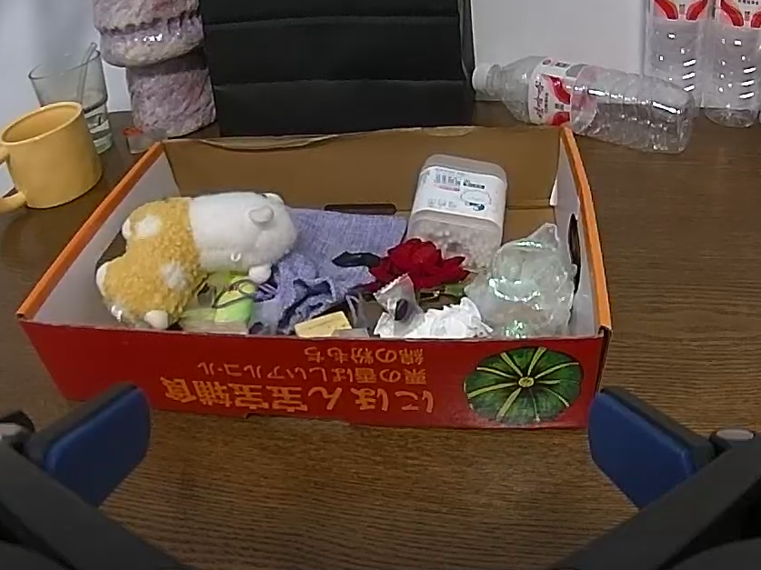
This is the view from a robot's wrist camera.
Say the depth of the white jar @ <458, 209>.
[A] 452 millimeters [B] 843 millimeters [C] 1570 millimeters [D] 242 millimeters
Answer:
[A] 452 millimeters
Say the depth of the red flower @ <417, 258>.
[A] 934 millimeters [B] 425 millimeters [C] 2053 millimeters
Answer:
[B] 425 millimeters
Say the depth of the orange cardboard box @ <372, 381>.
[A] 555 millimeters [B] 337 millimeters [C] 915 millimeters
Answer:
[B] 337 millimeters
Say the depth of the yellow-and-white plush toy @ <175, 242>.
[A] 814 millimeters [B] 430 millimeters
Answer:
[B] 430 millimeters
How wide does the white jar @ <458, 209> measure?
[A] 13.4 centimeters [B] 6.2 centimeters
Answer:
[B] 6.2 centimeters
